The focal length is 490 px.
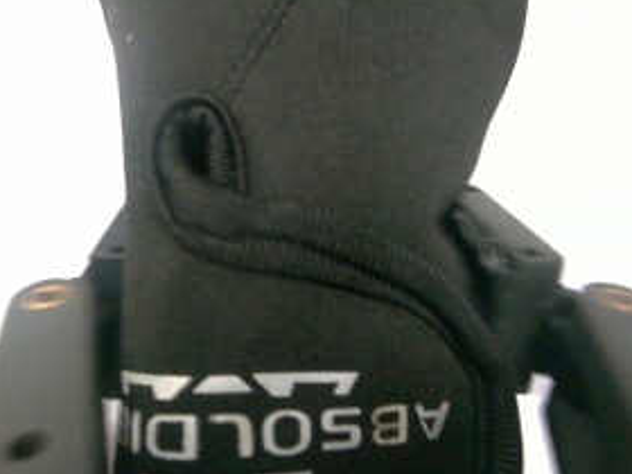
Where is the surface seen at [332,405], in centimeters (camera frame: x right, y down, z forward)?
(0.2, 2.2, 6.6)

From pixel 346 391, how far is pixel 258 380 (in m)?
0.01

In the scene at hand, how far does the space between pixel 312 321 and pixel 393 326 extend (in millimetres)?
12

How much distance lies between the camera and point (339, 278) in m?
0.07

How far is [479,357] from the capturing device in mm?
74

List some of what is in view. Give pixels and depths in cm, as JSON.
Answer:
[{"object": "printed black cuff", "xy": [314, 235], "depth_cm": 7.0}]

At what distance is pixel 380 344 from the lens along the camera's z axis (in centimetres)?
7.0

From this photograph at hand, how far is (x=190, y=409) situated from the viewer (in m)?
0.06

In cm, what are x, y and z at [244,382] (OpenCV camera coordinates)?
(-0.9, 1.9, 6.4)

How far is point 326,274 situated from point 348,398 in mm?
17

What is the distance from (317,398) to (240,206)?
0.093 ft

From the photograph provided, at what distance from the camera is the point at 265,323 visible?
6.7 cm

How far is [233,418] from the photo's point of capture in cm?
6.3

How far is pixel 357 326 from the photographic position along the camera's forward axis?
0.07 metres

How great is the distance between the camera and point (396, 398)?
6.9 cm
